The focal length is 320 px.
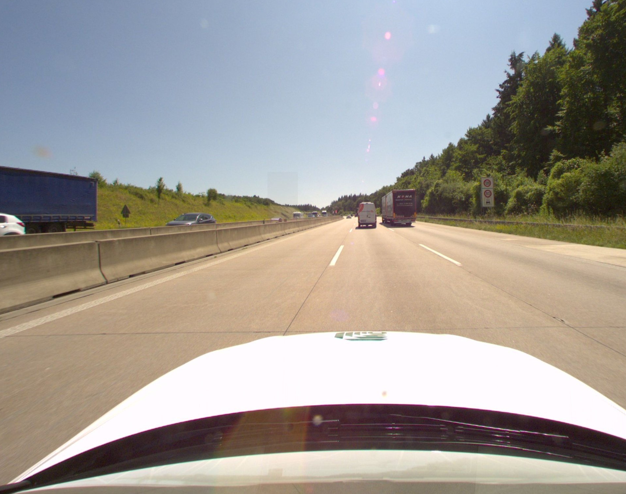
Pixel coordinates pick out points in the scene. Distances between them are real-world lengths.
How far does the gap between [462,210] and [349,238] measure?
28.5m

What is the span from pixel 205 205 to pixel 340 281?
230 feet

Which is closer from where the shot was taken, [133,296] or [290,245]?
[133,296]

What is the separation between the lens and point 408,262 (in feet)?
31.7

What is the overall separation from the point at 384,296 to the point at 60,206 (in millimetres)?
23389

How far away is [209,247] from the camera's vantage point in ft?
44.6

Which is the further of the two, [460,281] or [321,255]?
[321,255]

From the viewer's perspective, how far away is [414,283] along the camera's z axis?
6808mm

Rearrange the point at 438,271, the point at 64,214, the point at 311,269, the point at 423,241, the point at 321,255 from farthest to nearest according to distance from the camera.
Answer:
the point at 64,214 → the point at 423,241 → the point at 321,255 → the point at 311,269 → the point at 438,271

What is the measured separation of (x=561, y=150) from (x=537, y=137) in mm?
9218

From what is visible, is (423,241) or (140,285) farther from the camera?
(423,241)

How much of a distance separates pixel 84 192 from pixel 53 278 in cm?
1963

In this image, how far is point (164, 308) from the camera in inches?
231

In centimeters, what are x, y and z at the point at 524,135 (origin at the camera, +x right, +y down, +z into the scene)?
(3556, -1828, 4757)

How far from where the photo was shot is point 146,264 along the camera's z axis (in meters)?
9.85

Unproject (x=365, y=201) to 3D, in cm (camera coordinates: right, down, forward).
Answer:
(598, -500, 3485)

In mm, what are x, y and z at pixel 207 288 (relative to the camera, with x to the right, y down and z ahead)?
(-2200, 842, 7410)

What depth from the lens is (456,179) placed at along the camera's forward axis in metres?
51.1

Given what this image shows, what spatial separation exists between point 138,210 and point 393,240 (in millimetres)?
42618

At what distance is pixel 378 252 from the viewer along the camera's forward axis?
12.5m

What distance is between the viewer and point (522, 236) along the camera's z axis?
17310mm

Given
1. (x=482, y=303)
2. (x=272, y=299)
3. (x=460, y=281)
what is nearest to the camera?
(x=482, y=303)

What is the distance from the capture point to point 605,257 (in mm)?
8789
